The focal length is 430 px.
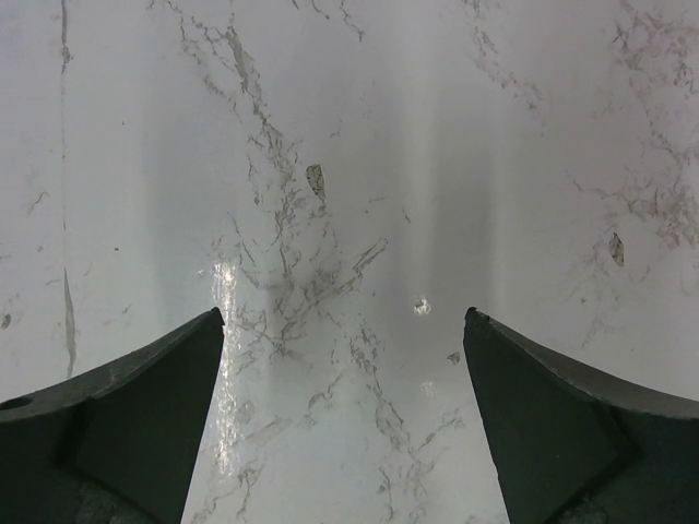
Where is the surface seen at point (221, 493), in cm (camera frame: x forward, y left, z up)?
(19.1, 5.7, -10.4)

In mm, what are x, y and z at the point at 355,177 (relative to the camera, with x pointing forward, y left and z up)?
(179, -3, 36)

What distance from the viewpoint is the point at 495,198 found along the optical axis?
0.578 ft

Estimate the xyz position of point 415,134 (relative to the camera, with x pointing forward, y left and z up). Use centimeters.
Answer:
(17.6, -2.8, 5.3)

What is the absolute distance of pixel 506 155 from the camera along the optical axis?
0.175 meters

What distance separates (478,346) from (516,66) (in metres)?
0.116

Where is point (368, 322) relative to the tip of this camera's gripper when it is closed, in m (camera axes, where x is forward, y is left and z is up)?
(0.034, -0.011, -0.005)

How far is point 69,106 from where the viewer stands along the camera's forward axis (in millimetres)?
183

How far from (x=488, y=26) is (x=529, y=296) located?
11.2 cm

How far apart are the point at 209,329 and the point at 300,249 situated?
59 mm

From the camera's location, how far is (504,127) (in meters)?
0.174

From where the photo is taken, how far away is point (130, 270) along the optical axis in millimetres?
187

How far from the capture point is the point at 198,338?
126mm

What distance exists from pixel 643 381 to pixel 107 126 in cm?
25.3

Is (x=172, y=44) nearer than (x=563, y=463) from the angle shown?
No

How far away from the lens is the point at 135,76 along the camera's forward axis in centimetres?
18.1

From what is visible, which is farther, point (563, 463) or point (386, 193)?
point (386, 193)

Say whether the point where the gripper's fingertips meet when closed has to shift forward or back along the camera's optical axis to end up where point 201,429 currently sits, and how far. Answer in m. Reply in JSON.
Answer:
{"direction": "back", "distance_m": 0.020}

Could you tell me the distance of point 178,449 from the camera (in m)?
0.111

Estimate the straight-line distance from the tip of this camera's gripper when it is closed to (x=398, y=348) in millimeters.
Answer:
44

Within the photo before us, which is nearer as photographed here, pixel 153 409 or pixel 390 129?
pixel 153 409

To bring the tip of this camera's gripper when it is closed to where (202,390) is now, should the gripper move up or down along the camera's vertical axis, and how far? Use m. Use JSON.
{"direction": "down", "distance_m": 0.018}

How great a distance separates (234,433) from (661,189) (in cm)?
20.8

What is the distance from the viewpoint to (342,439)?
0.612 feet

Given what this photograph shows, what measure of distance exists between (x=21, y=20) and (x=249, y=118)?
0.108 metres
